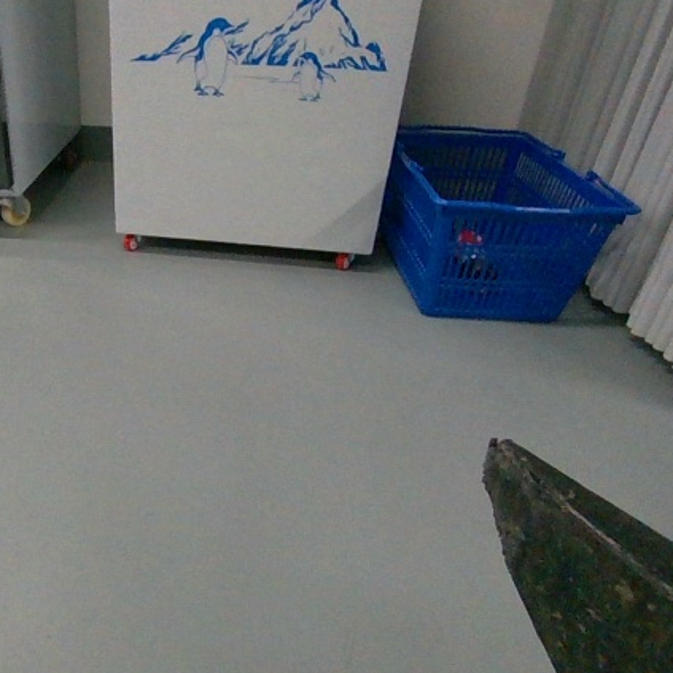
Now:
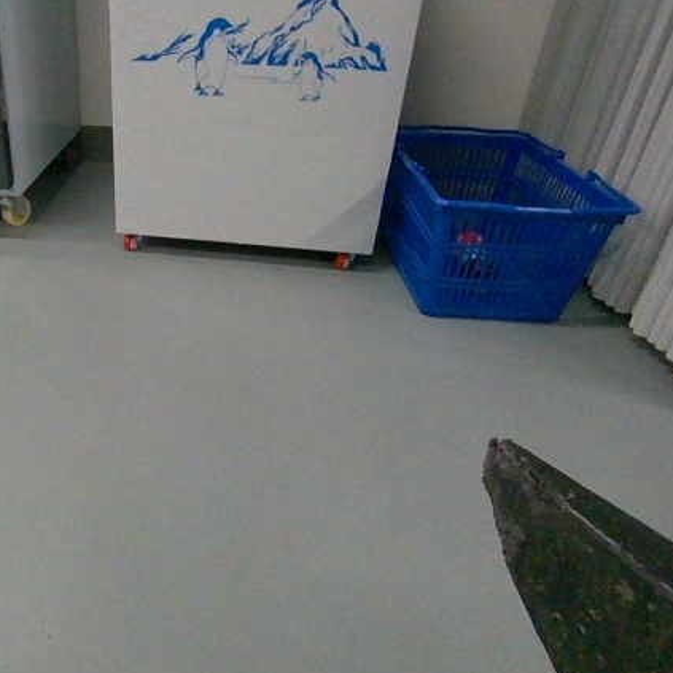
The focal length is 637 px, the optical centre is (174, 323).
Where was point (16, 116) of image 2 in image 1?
[16, 117]
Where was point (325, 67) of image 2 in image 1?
[324, 67]
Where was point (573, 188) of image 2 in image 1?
[573, 188]
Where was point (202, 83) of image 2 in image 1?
[202, 83]
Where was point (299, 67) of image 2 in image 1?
[299, 67]
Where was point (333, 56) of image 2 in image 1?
[332, 56]
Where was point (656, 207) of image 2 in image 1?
[653, 207]
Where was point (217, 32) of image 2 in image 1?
[216, 32]
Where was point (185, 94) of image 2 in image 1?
[184, 94]
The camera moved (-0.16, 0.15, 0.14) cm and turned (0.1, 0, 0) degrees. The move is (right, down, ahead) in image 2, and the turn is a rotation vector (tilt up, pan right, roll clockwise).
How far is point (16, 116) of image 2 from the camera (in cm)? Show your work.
Match in image 1: (16, 117)
Lens distortion: small
With the camera's turn undone = (16, 117) rotated by (-0.1, 0, 0) degrees = (16, 118)
Shift in y = 118 - 116 = 2 px, too small to triangulate
Estimated depth ≈ 126.3 cm
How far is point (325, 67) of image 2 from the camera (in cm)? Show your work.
Match in image 1: (324, 67)
Lens distortion: small
With the camera's turn undone = (324, 67) rotated by (-0.1, 0, 0) degrees = (324, 68)
Shift in x = 324 - 325 = -1 px, too small to triangulate
Estimated depth ≈ 111.7 cm
